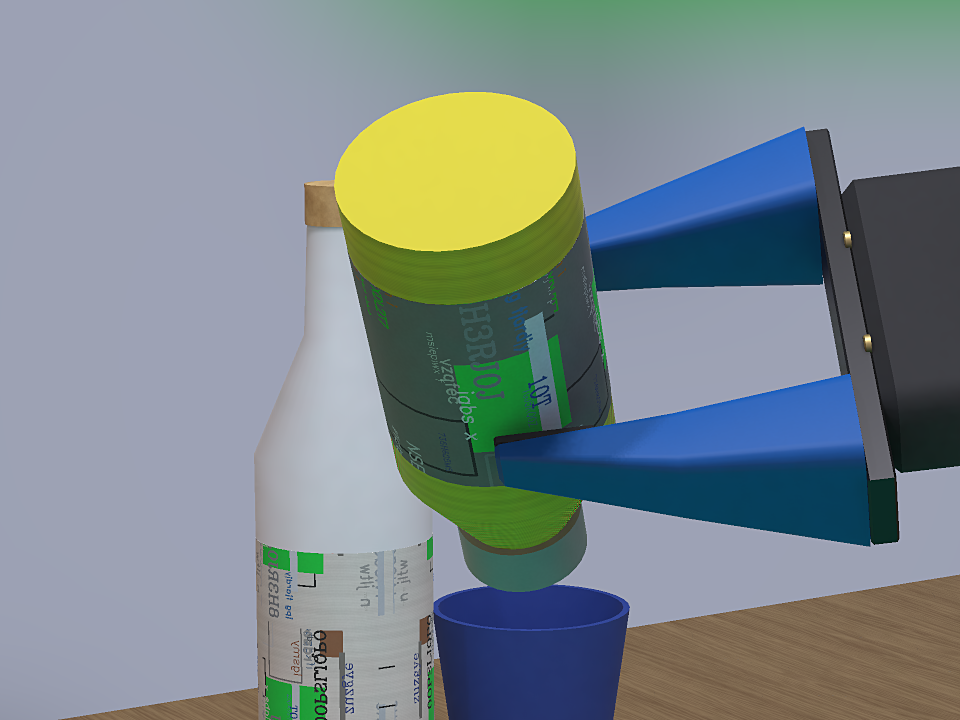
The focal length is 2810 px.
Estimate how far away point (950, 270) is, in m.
0.62
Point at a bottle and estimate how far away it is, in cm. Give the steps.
Location: (478, 314)
Opposite edges: (373, 361), (600, 324)
Size in the image = sqrt((600 - 373)^2 + (361 - 324)^2) = 230 px
True size: about 5.0 cm
Distance = focal length * true size / size in the image = 2810 * 5.0 / 230 = 61.1 cm
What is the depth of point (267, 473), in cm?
117.8
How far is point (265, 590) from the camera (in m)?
1.19
